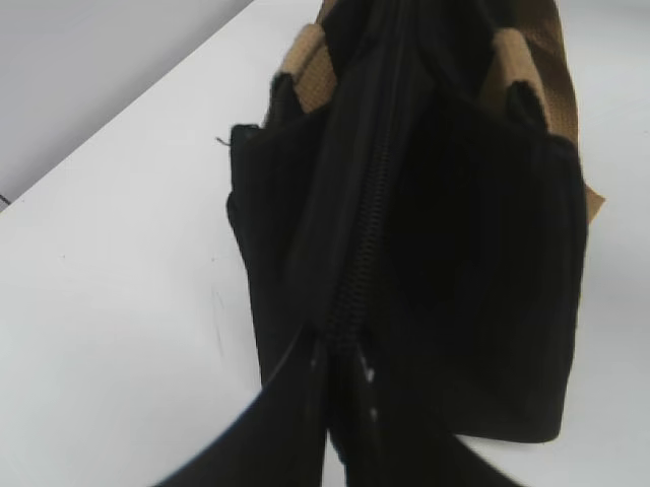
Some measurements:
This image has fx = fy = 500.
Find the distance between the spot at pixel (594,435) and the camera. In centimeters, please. ~24.6 centimeters
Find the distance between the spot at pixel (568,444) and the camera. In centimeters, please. ~24.6 centimeters
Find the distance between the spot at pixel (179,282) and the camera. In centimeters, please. ~34.1 centimeters
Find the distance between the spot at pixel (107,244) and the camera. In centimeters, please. ~36.0 centimeters
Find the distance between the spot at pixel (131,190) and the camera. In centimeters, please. ~38.8 centimeters
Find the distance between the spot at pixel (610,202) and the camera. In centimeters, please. ~31.9 centimeters
